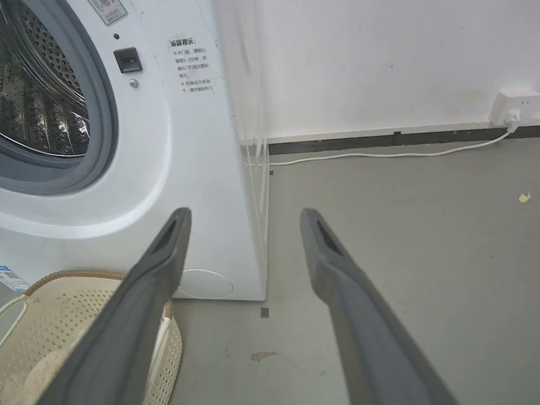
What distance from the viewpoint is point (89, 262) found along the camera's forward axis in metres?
0.467

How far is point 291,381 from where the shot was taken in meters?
0.471

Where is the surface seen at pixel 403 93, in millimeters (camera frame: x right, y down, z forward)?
(365, -303, 795)

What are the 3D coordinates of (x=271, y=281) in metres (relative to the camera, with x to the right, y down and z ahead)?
(0.002, 0.172, 0.609)

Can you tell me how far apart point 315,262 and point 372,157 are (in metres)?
0.863

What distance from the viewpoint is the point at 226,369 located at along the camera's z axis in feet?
1.593

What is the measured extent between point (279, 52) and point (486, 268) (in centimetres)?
68.2

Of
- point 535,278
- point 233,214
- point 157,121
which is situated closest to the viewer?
point 157,121

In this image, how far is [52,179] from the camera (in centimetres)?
36.6

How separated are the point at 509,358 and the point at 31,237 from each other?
2.714ft

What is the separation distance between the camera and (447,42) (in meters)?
0.709

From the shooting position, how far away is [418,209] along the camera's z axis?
72.4cm

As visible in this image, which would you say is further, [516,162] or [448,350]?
[516,162]

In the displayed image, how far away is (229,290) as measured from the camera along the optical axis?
1.692 feet

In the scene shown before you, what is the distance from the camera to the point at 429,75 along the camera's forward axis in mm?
763

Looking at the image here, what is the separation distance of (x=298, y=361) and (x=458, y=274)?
37.0cm

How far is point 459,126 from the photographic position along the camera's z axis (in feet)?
2.788

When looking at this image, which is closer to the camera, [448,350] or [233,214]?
[233,214]

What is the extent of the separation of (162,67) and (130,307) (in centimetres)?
23.8

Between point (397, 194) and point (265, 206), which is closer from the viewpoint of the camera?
point (265, 206)

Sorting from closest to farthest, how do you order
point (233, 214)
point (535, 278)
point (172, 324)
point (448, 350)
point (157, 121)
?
1. point (157, 121)
2. point (233, 214)
3. point (172, 324)
4. point (448, 350)
5. point (535, 278)

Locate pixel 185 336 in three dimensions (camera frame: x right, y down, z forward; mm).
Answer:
(-167, 263, 526)

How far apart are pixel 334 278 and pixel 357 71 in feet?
2.617
